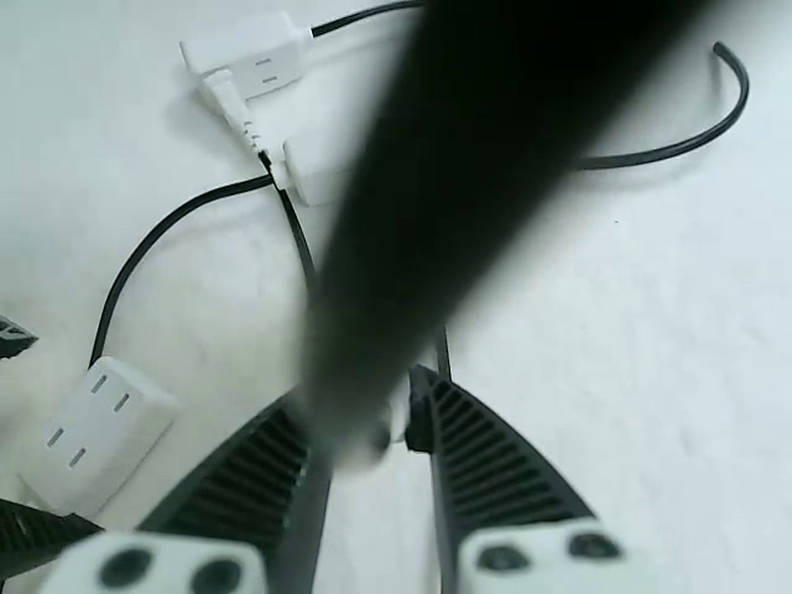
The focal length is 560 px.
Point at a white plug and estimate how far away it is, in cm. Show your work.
Location: (89, 446)
Edge pixels: (58, 410), (131, 471)
Size in pixels = √((131 - 58)² + (471 - 410)²) = 95 px
Actual size ≈ 3.3 cm
Depth = focal length × actual size / size in pixels = 560 × 3.3 / 95 = 19.5 cm
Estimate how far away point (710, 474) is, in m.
0.191
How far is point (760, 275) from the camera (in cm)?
21.5
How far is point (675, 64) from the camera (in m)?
0.251
